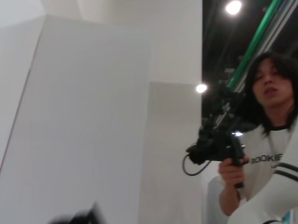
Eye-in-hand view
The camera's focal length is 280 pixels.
the person seen at (265, 140) depth value (cm): 111.1
the point at (175, 166) camera depth (cm): 171.9
the point at (157, 90) depth (cm): 196.8
depth reading for the point at (17, 142) (cm): 77.9
sensor-to-point at (272, 150) distance (cm): 107.2
the point at (125, 166) z distance from camera (cm): 77.3
depth at the point at (58, 95) (cm): 85.6
the point at (175, 166)–the person seen at (265, 140) distance (cm): 70.6
